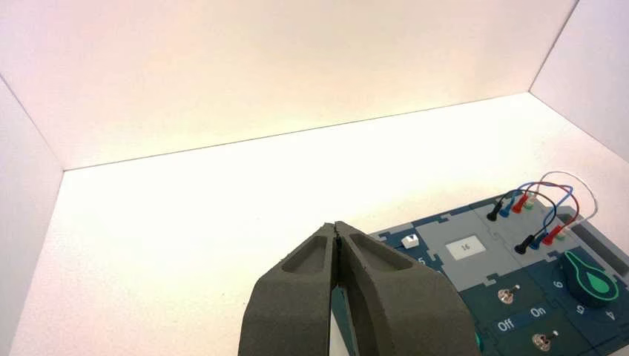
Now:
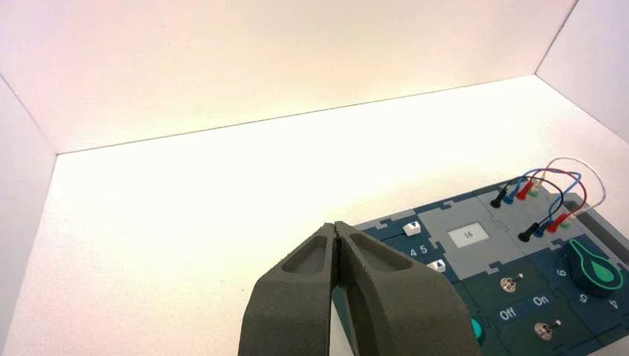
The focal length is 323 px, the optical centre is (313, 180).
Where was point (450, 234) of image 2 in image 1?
[448, 247]
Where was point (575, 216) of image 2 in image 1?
[569, 229]
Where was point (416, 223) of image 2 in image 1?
[414, 236]
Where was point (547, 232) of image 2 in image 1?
[542, 244]
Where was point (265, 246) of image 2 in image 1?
[266, 260]
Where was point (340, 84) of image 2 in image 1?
[339, 101]
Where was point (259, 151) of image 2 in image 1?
[260, 167]
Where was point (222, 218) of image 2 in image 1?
[224, 232]
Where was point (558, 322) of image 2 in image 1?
[556, 334]
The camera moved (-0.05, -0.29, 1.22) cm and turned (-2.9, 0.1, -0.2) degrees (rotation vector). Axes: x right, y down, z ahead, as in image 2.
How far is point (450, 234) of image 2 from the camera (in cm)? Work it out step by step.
Same point in image 1: (448, 247)
Lens distortion: small
With the camera's turn undone = (448, 247) rotated by (2.9, -0.1, 0.2) degrees = (446, 231)
Shift in x = 446 - 450 = -4 px, too small to triangulate
Depth by eye ≈ 41.7 cm
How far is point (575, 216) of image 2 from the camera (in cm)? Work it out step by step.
Same point in image 1: (569, 229)
Lens distortion: small
With the camera's turn undone = (569, 229) rotated by (2.9, -0.1, 0.2) degrees = (566, 213)
Shift in x = 566 - 575 = -9 px, too small to triangulate
Depth by eye ≈ 43.6 cm
